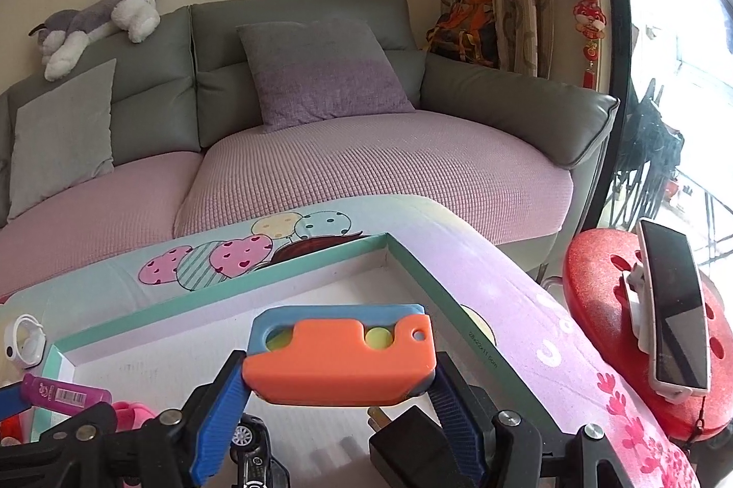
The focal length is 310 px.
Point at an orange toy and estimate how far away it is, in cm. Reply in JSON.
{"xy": [329, 367], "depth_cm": 10.3}
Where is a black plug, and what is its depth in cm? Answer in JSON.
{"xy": [411, 452], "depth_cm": 10.7}
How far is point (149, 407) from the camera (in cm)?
16.5
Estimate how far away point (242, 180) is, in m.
0.449
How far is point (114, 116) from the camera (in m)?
0.662
